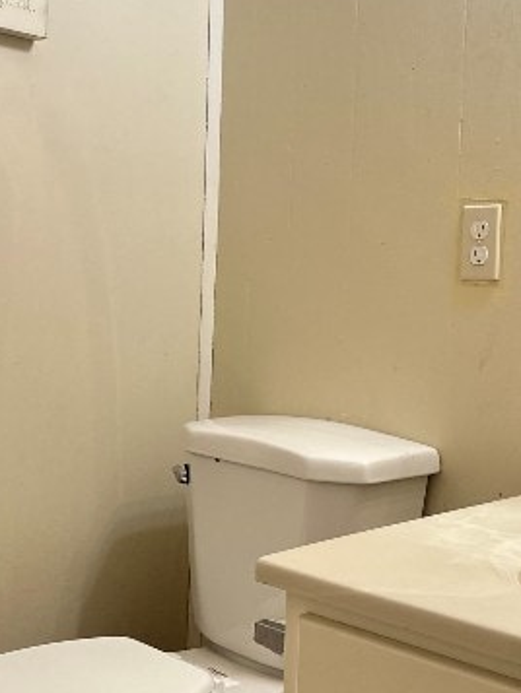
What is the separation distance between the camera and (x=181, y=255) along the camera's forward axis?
5.67 feet

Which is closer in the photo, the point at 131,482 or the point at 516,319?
the point at 516,319

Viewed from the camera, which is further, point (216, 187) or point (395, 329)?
point (216, 187)

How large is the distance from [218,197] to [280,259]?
21cm

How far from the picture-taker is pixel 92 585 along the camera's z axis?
167 centimetres

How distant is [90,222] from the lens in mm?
1617

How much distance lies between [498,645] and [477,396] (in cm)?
67

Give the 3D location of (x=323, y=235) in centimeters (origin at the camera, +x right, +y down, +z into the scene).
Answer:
(10, -18, 153)

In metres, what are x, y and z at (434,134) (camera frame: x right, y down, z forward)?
(0.25, -0.31, 1.36)

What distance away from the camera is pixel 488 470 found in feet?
4.29

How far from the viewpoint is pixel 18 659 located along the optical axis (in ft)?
4.24

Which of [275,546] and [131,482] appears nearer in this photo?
[275,546]

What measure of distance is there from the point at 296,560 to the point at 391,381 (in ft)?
2.06

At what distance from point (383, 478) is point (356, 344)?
0.26 metres

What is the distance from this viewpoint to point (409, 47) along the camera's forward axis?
1401mm

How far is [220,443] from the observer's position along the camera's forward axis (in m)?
1.40

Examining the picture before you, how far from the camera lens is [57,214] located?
1576mm

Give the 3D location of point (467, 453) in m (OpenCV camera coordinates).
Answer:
(0.29, 0.15, 1.33)

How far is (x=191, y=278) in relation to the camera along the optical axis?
5.71 feet

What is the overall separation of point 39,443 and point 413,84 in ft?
2.68

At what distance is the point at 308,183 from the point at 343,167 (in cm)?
8
